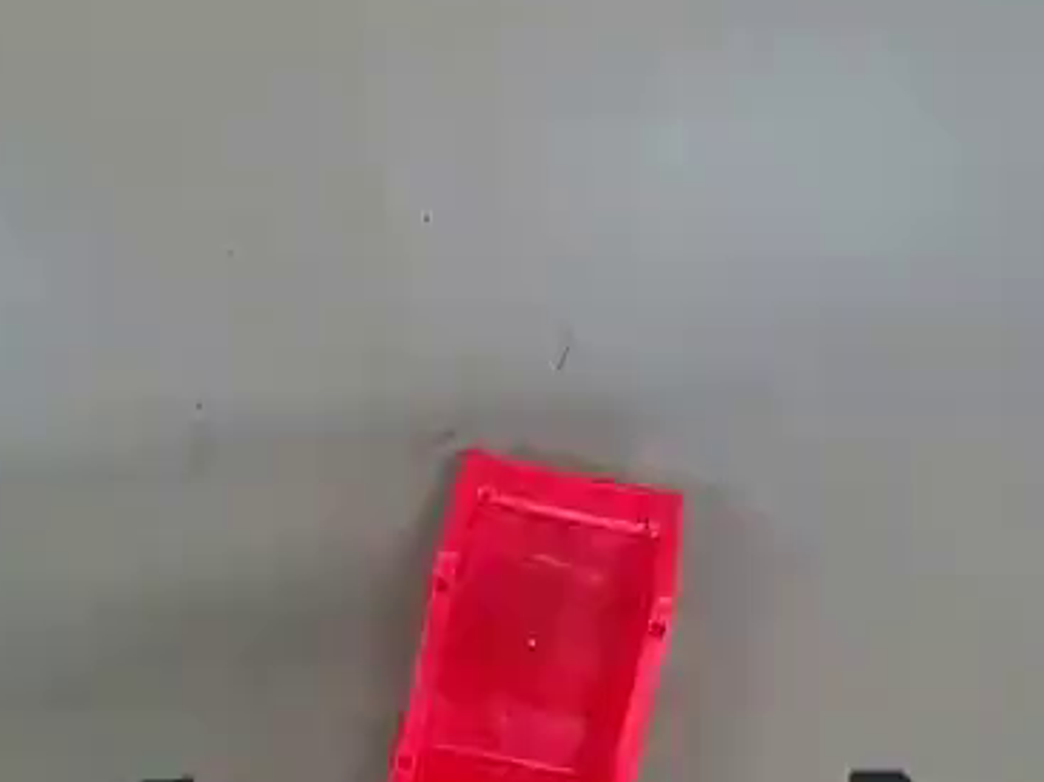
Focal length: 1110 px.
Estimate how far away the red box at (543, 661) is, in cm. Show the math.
Real size ≈ 10.9 cm
Endpoints: (424, 637), (655, 685)
Apparent size = √((655 - 424)² + (685 - 637)²) = 236 px
Depth = focal length · real size / apparent size = 1110 · 10.9 / 236 = 51.3 cm
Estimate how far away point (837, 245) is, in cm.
56.9
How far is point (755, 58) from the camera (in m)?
0.560
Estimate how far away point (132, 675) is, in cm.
59.6
